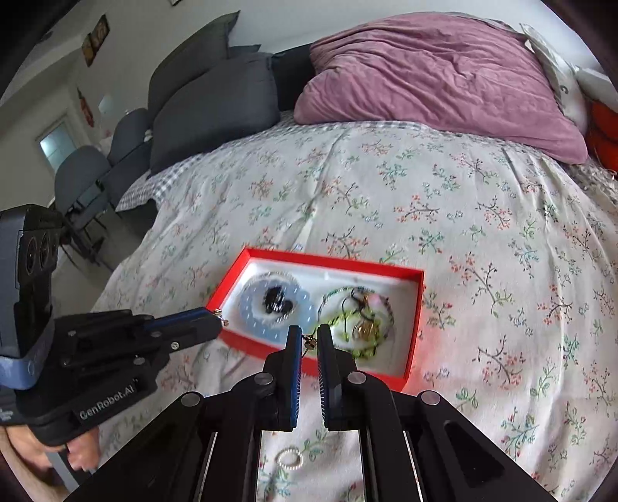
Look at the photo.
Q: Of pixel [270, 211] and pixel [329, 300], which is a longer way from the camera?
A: Pixel [270, 211]
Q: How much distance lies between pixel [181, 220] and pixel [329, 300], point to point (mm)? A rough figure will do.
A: 447 millimeters
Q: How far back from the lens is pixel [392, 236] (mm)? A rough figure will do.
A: 268 millimeters
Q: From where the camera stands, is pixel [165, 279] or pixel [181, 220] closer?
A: Pixel [165, 279]
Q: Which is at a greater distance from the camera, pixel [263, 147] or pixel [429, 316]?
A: Pixel [263, 147]
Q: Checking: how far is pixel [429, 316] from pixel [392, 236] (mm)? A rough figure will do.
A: 106 millimeters
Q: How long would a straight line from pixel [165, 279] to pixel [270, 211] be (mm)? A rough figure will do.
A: 208 millimeters
